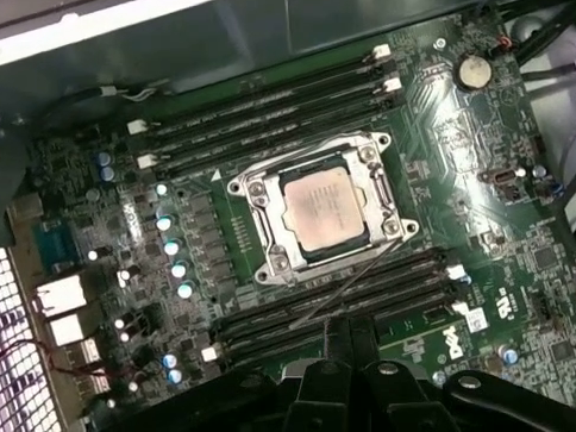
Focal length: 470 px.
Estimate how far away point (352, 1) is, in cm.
22.1
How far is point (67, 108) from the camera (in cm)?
23.9
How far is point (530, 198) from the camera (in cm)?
29.5
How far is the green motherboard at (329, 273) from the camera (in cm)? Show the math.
Real span ≈ 28.5 cm
Edge pixels: (95, 337), (549, 214)
Span in pixels = √((549 − 95)² + (337 − 214)²) = 470 px
Depth = focal length × real span / span in pixels = 470 × 28.5 / 470 = 28.5 cm
